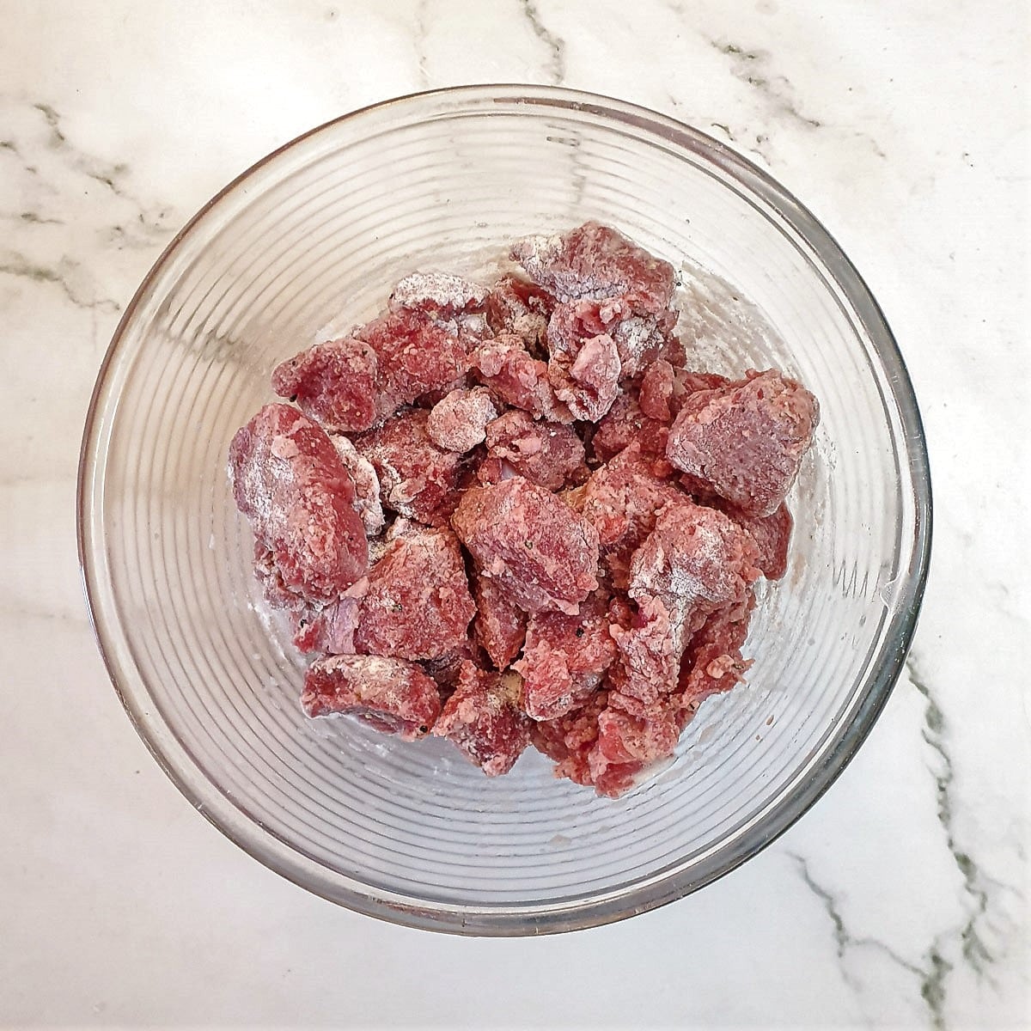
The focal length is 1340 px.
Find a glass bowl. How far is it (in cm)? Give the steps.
Pixel: (338, 277)
Endpoints: (474, 92), (505, 933)
Apparent size = √((505 − 474)² + (933 − 92)²) = 842 px
Physical size ≈ 24.4 cm
Depth = focal length × physical size / apparent size = 1340 × 24.4 / 842 = 38.8 cm
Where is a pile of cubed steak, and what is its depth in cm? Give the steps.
Pixel: (522, 511)
Endpoints: (254, 536), (790, 483)
Apparent size = √((790 − 254)² + (536 − 483)²) = 539 px
Physical size ≈ 14.2 cm
Depth = focal length × physical size / apparent size = 1340 × 14.2 / 539 = 35.3 cm
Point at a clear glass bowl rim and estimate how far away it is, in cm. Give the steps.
Pixel: (782, 808)
Endpoints: (355, 906), (769, 176)
Apparent size = √((769 − 355)² + (906 − 176)²) = 839 px
Physical size ≈ 23.0 cm
Depth = focal length × physical size / apparent size = 1340 × 23.0 / 839 = 36.7 cm
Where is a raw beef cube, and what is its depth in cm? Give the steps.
Pixel: (680, 593)
Endpoints: (628, 694), (721, 512)
Apparent size = √((721 − 628)² + (694 − 512)²) = 204 px
Physical size ≈ 5.2 cm
Depth = focal length × physical size / apparent size = 1340 × 5.2 / 204 = 34.2 cm
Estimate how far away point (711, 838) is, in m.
0.380
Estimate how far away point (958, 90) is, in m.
0.432
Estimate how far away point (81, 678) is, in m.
0.432
